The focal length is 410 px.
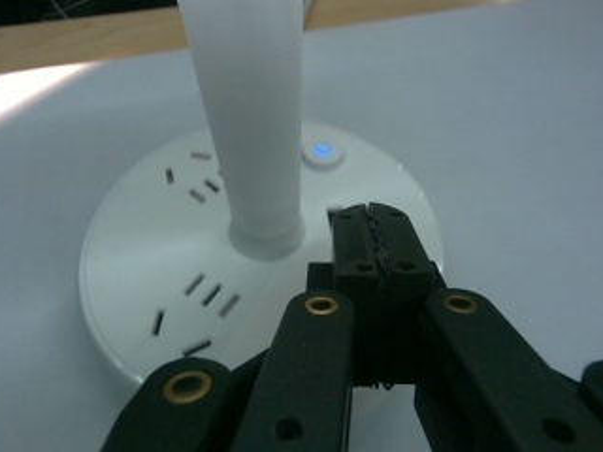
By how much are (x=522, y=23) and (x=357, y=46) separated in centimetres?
12.8

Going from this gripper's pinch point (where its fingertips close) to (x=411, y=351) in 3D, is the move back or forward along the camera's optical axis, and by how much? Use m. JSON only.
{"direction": "back", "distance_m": 0.035}

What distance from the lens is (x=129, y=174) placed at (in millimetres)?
149

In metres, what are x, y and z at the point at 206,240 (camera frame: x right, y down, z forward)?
(-0.030, 0.004, 0.130)

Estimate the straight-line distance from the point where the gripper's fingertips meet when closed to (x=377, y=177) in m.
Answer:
0.045

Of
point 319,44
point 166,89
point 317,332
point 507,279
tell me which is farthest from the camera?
point 319,44

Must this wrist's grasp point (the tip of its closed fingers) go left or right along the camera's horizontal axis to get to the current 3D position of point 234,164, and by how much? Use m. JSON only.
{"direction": "left", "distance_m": 0.033}

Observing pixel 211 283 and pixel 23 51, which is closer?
pixel 211 283

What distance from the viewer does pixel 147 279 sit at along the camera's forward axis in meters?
0.122

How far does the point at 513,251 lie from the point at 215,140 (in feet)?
0.430

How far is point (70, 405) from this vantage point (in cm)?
13.1

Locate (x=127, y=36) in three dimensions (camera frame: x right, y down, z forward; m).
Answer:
(-0.124, -0.135, 0.299)

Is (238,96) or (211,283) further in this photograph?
(211,283)

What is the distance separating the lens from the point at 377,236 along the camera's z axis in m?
0.090

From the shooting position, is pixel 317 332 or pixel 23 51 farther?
pixel 23 51

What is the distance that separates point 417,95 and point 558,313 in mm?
137

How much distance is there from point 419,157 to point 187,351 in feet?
0.465

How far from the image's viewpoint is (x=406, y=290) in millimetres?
76

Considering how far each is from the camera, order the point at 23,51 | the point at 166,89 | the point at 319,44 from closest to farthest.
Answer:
1. the point at 166,89
2. the point at 319,44
3. the point at 23,51

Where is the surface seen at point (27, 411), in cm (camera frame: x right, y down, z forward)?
(-8.4, 5.7, 13.0)

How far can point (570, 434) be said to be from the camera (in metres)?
0.044

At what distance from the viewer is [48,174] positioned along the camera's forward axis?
18.9cm

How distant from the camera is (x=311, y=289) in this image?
0.087m

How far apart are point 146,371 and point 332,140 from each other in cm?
10.3

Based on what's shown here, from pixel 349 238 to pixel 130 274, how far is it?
0.230ft

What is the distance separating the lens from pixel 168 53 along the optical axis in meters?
0.249

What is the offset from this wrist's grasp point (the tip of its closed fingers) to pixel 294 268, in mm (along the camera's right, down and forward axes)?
(-19, 5, 12)
